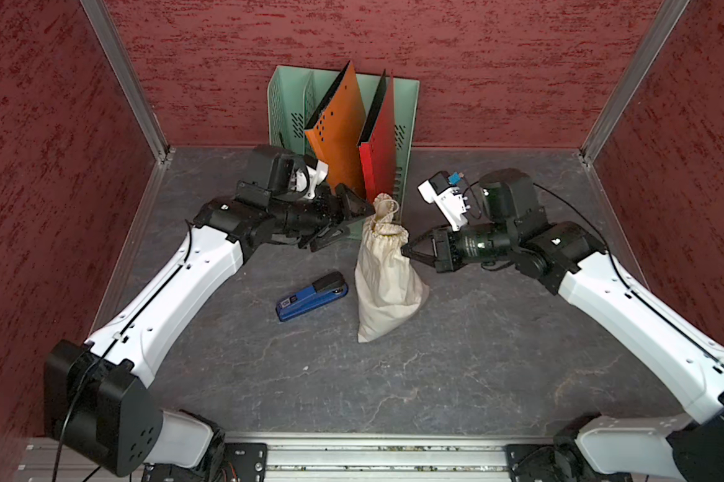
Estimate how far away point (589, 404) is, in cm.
82.8
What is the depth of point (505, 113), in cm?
117.8
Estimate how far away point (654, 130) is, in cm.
102.0
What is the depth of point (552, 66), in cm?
106.7
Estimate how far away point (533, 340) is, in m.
0.909
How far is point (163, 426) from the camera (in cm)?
47.7
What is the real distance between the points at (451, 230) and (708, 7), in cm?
70.3
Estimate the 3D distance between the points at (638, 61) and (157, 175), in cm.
123.8
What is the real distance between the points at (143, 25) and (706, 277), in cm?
126.4
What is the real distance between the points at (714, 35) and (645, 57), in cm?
17.6
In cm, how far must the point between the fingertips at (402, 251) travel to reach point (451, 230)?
10.5
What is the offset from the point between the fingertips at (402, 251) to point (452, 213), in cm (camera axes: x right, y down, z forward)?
6.9, -6.4, -5.7
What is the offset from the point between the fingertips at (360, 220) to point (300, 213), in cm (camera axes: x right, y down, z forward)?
-9.0, -1.8, -9.9
